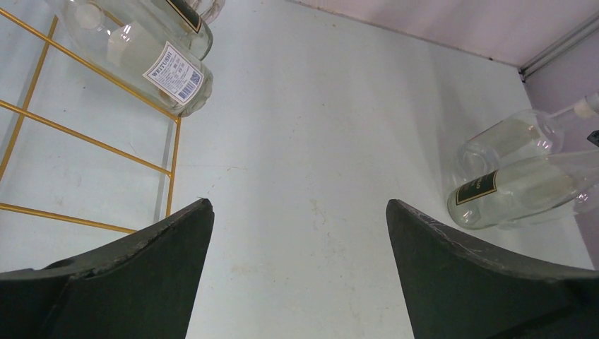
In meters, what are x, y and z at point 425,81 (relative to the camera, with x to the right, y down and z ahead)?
(0.274, -0.196, 0.669)

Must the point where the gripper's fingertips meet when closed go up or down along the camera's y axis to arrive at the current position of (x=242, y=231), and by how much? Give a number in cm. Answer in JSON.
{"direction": "down", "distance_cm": 6.6}

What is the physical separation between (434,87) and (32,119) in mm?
704

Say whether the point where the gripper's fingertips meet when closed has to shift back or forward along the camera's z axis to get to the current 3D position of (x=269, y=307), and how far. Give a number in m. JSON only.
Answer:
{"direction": "forward", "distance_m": 0.240}

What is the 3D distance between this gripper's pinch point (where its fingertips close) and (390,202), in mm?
51

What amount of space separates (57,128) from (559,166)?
64.5 centimetres

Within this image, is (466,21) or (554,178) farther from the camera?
(466,21)

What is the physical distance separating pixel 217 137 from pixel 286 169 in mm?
115

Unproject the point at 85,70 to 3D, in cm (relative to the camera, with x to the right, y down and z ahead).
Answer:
(-31.2, -14.3, 43.4)

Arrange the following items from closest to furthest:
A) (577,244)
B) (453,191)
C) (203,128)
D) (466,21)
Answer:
(203,128)
(453,191)
(577,244)
(466,21)

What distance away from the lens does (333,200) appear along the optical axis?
0.479 metres

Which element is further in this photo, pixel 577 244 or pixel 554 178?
pixel 577 244

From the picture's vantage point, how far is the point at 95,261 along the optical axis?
0.245 feet

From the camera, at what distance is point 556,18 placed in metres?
0.711

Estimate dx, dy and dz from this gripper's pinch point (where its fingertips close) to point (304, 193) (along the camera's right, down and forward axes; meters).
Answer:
(0.007, 0.018, 0.319)

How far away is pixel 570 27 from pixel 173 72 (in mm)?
926

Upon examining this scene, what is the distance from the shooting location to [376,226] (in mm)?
487

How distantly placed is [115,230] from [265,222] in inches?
7.40

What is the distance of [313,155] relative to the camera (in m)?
0.500

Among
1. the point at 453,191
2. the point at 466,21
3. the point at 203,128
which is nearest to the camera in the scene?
the point at 203,128

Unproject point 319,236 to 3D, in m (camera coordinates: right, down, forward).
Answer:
(0.026, 0.099, 0.449)

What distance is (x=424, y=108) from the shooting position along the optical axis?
633mm

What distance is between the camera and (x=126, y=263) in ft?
0.252

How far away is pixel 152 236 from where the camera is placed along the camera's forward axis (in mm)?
96

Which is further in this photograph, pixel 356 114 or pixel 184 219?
pixel 356 114

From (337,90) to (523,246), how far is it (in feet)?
1.515

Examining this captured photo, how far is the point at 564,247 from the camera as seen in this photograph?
1.979ft
